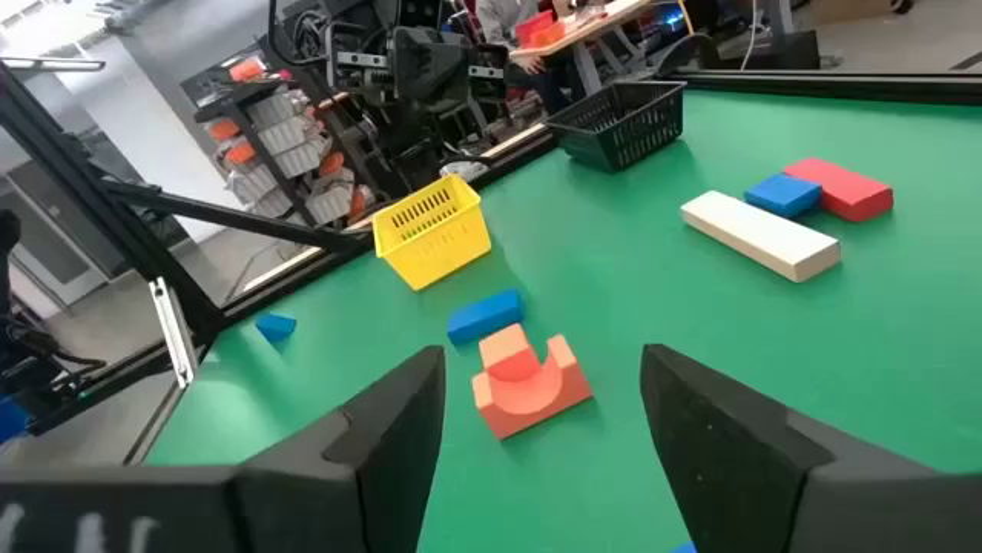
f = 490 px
What's the horizontal offset of the small blue block @ <496, 312> from the tool tip in this view? Measure in centimetres.
left: 0.9
How much up-down offset separates the orange-red block @ <519, 401> from the TCP's approach line in the tool frame? Measure in centimetres.
down: 11.2
How much further along its pointing direction must the tool tip go to reach the level of the small blue block @ <496, 312>? Measure in centimetres. Number only.
25.2
How much does the wrist need to advance for the fingertips to be even with the orange-red block @ <519, 401>? Measure in centimetres. Number only.
14.8
